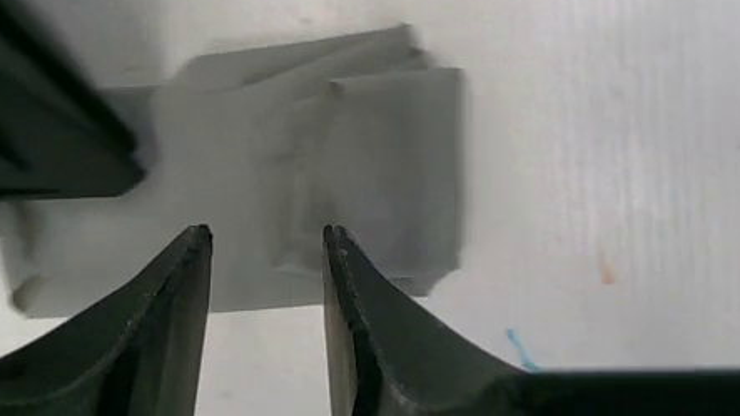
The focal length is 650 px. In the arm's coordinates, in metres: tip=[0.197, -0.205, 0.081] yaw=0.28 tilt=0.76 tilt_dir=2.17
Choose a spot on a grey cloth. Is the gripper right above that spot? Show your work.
Grey cloth: at (273, 142)
Spot straight below the gripper: (337, 174)
Offset right in the image ≈ -0.023 m
Offset up in the image ≈ 0.010 m
Image right, in the arm's axes = (cos(yaw), sin(yaw)) = (cos(0.28), sin(0.28)) = (0.961, 0.276)
Image up, in the arm's axes = (-sin(yaw), cos(yaw)) = (-0.276, 0.961)
Move = offset right × image right + offset up × image up = -0.023 × (0.961, 0.276) + 0.010 × (-0.276, 0.961) = (-0.025, 0.003) m
New position = tip + move = (0.197, -0.205) + (-0.025, 0.003) = (0.172, -0.202) m
Length of the move = √((-0.025)² + 0.003²) = 0.025 m
Lined up (within 0.02 m)? 0.025 ≥ 0.02, so no
